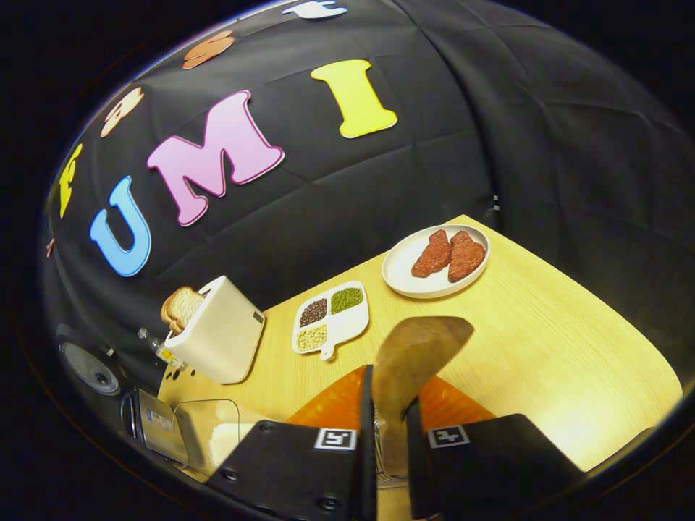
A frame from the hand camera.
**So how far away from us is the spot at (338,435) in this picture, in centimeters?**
6.0cm

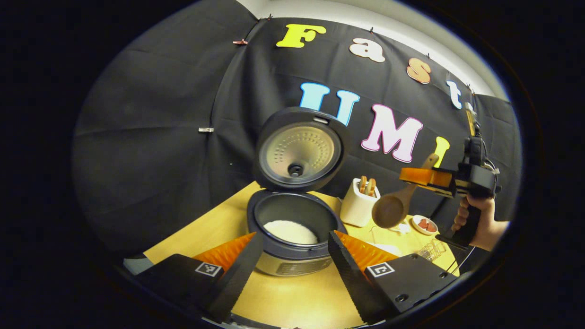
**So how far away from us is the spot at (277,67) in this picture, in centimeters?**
72.9cm

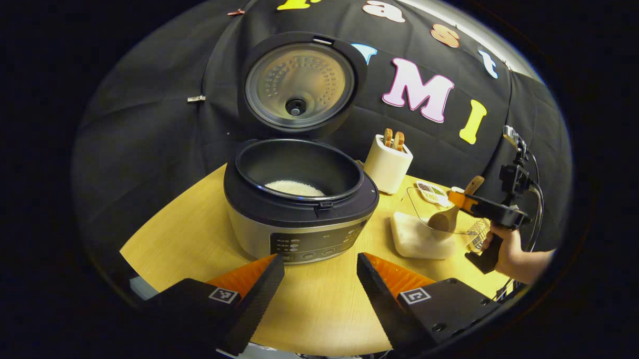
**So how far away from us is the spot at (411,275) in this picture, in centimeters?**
8.8cm

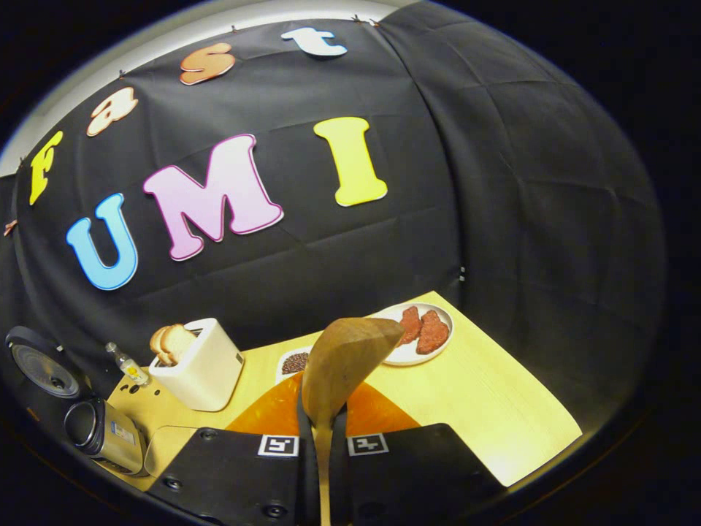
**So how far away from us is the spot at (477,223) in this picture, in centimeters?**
70.4cm

